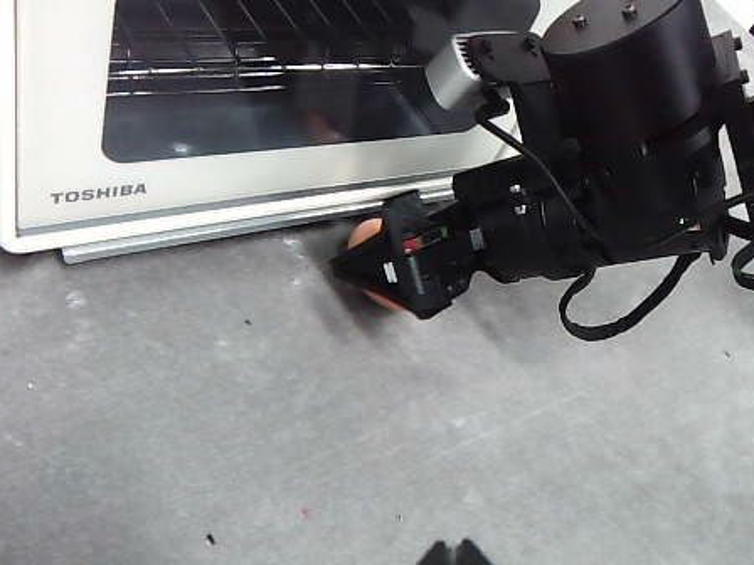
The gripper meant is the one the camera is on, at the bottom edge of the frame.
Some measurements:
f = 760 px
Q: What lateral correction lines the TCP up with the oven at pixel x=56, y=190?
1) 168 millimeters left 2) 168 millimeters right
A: 1
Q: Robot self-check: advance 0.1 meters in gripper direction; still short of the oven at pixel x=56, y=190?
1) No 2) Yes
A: 2
